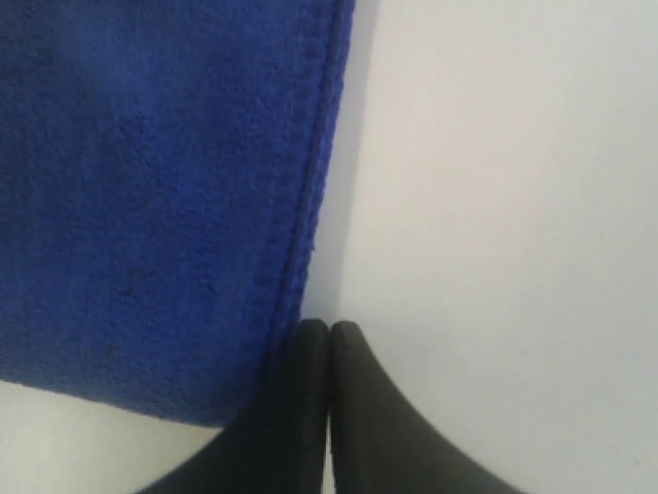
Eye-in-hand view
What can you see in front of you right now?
I can see a blue towel, a plain white surface and the dark tips of my gripper.
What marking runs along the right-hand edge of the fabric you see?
A stitched hem line
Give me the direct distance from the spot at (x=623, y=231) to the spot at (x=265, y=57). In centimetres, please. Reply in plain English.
Between the spot at (x=623, y=231) and the spot at (x=265, y=57), the distance is 9.6 centimetres.
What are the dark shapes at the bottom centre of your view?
They are the two fingers of my gripper, with their tips close together.
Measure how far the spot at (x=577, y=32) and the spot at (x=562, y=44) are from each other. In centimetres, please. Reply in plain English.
The distance from the spot at (x=577, y=32) to the spot at (x=562, y=44) is 0.4 centimetres.
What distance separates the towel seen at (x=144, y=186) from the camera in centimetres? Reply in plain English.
Along the camera's viewing axis, the towel seen at (x=144, y=186) is 12.4 centimetres out.
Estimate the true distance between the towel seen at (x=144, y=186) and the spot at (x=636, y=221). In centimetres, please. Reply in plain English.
The distance of the towel seen at (x=144, y=186) from the spot at (x=636, y=221) is about 12.0 centimetres.
